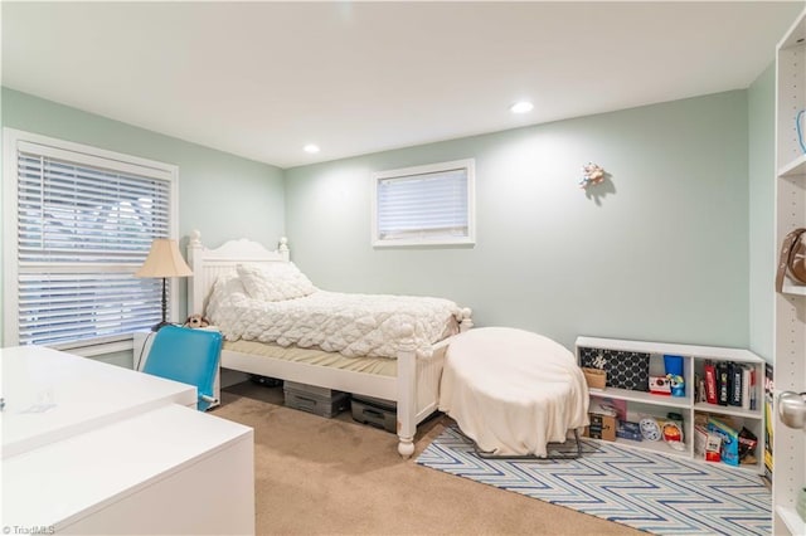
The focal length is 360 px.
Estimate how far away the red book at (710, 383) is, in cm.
227.3
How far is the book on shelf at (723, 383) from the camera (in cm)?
224.0
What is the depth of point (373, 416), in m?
2.705
